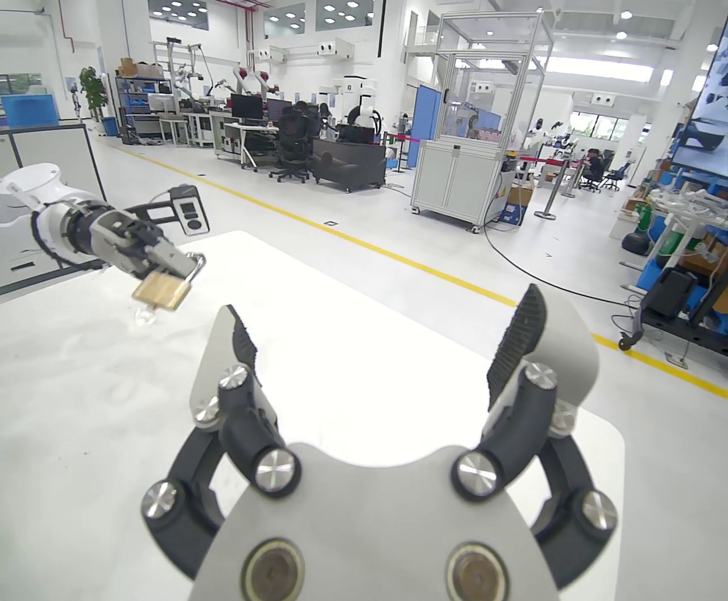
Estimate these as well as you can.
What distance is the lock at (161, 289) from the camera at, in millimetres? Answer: The lock at (161, 289) sits about 293 mm away.
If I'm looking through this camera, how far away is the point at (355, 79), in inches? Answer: 157.4 in from the camera.
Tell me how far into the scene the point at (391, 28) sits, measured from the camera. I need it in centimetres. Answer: 619.1 cm or so.
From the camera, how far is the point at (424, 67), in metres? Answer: 6.994 m or so.
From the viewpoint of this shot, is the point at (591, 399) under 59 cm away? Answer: no
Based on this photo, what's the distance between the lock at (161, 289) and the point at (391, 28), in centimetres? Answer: Just about 860.7 cm.
